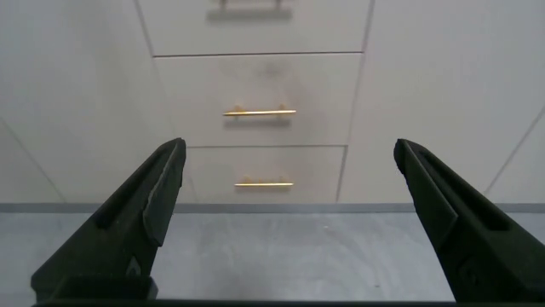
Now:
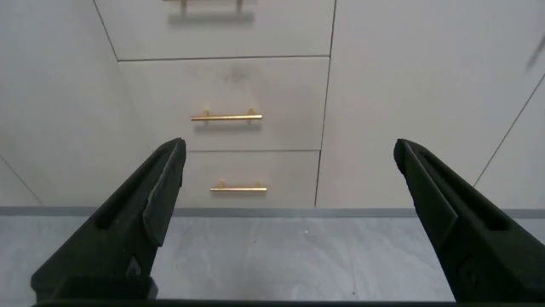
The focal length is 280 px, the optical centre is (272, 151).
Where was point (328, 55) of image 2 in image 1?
[361, 52]
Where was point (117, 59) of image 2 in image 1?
[153, 55]
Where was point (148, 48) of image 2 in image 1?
[185, 43]
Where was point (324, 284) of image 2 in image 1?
[348, 278]
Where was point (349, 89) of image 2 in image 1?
[379, 86]
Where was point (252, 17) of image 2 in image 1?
[290, 14]
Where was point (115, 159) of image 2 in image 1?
[140, 155]
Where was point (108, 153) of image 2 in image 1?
[134, 148]
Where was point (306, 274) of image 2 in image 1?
[330, 268]
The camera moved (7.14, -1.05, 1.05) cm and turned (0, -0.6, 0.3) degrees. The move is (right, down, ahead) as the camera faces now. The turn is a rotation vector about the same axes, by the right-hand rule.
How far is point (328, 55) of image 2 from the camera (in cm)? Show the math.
Same point in image 1: (361, 52)
Lens distortion: small
Without the rotation = (361, 52) rotated by (0, 0.6, -0.3) degrees = (364, 51)
Parallax in x = 364 - 328 = 36 px
Pixels from centre = 364 - 272 = 92 px
Depth = (focal length * move right - pixels from centre * move ahead) / parallax = (280 * 7.14 - 92 * 1.05) / 36 = (1999.2 - 96.6) / 36 = 1902.6 / 36 = 52.8 cm
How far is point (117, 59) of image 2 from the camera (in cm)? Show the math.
Same point in image 1: (153, 55)
Lens distortion: small
Without the rotation = (153, 55) rotated by (0, 0.6, -0.3) degrees = (156, 56)
Parallax in x = 156 - 117 = 39 px
Pixels from centre = 156 - 272 = -116 px
Depth = (focal length * move right - pixels from centre * move ahead) / parallax = (280 * 7.14 - (-116) * 1.05) / 39 = (1999.2 - (-121.8)) / 39 = 2121 / 39 = 54.4 cm
